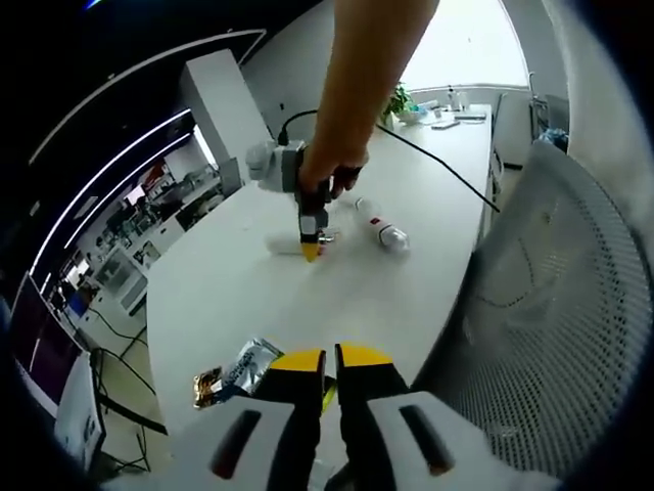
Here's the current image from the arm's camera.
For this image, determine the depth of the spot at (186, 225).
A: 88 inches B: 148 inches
A
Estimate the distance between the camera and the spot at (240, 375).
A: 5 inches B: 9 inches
B
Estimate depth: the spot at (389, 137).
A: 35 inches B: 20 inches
A
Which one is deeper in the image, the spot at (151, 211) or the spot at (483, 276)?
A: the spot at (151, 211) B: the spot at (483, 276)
A
